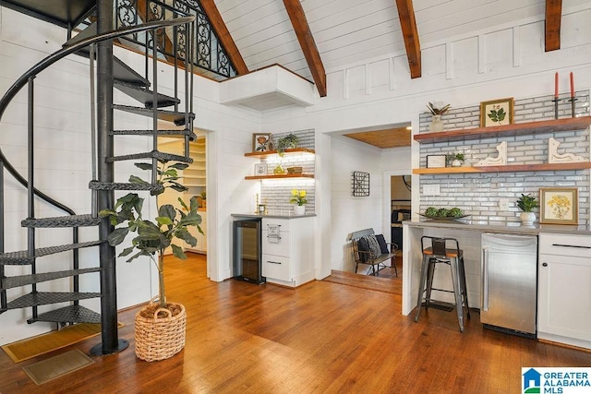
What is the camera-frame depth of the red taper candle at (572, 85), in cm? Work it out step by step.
Opposite edges: (571, 71), (572, 99)
True span across the line of sight ≈ 25.7 cm
Span in pixels = √((572 − 571)² + (99 − 71)²) = 28 px
Focal length ≈ 310 px
Distance = focal length × true span / span in pixels = 310 × 25.7 / 28 = 284.5 cm
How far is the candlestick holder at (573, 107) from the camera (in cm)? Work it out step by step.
Opposite edges: (573, 95), (571, 117)
True span across the line of sight ≈ 20.5 cm
Span in pixels = √((573 − 571)² + (117 − 95)²) = 22 px
Distance = focal length × true span / span in pixels = 310 × 20.5 / 22 = 288.9 cm
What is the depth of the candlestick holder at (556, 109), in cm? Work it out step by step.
Opposite edges: (555, 96), (557, 119)
True span across the line of sight ≈ 21.3 cm
Span in pixels = √((557 − 555)² + (119 − 96)²) = 23 px
Distance = focal length × true span / span in pixels = 310 × 21.3 / 23 = 287.1 cm
